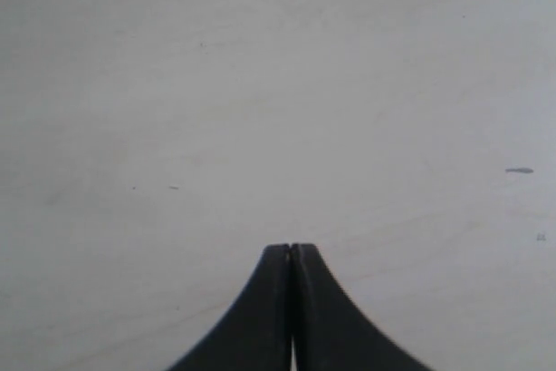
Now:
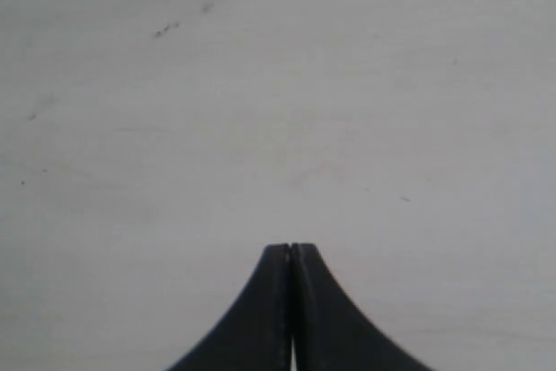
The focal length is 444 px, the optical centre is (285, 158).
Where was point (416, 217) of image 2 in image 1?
[190, 202]
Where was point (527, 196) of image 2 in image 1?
[288, 157]
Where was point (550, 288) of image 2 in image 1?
[318, 235]
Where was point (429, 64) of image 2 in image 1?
[182, 51]
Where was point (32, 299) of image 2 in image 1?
out of view
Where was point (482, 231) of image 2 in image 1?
[253, 199]
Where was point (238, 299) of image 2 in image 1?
on the gripper
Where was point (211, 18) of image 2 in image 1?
out of view
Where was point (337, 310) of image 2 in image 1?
on the gripper
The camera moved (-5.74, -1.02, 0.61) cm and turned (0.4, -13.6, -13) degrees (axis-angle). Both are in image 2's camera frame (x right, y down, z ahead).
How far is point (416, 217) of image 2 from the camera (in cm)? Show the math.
Match in image 1: (190, 202)
Lens distortion: small
Corrected for the turn = (190, 202) rotated by (-0.4, 13.6, 13) degrees = (288, 194)
Disparity in x = 288 - 416 = -128 px
Pixels from centre = 288 - 285 = 3 px
Depth = (focal length * move right - pixels from centre * move ahead) / disparity = (444 * (-5.74) - 3 * 0.61) / (-128) = (-2548.56 - 1.83) / (-128) = -2550.39 / (-128) = 19.9 cm
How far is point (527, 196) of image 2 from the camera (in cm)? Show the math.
Match in image 1: (288, 157)
Lens distortion: small
Corrected for the turn = (288, 157) rotated by (-0.4, 13.6, 13) degrees = (394, 173)
Disparity in x = 394 - 527 = -133 px
Pixels from centre = 394 - 285 = 109 px
Depth = (focal length * move right - pixels from centre * move ahead) / disparity = (444 * (-5.74) - 109 * 0.61) / (-133) = (-2548.56 - 66.49) / (-133) = -2615.05 / (-133) = 19.7 cm
